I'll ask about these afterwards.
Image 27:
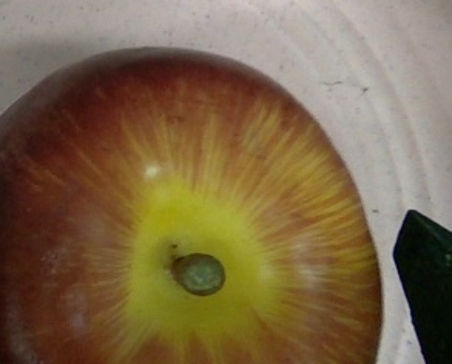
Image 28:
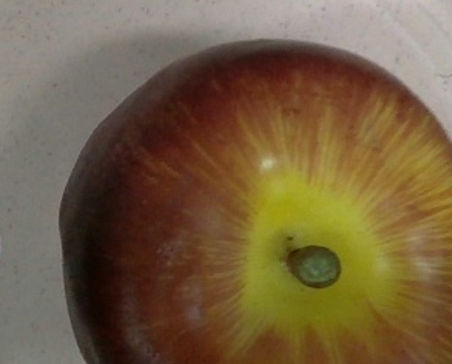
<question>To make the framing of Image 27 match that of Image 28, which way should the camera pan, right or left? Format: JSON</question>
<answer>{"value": "left"}</answer>
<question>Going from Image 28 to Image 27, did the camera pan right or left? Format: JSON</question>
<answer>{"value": "right"}</answer>
